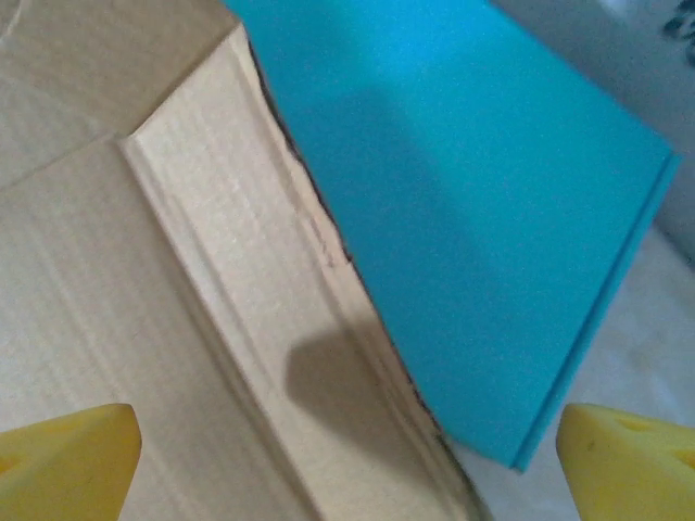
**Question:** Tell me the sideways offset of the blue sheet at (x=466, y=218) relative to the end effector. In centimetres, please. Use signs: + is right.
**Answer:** 3.7

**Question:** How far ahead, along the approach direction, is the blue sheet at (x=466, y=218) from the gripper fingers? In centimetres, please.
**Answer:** 5.9

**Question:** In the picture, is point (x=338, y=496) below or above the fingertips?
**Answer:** below

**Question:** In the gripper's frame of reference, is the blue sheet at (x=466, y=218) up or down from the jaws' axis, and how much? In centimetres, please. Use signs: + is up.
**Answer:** 2.7

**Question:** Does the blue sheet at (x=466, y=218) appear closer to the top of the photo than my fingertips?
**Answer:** yes

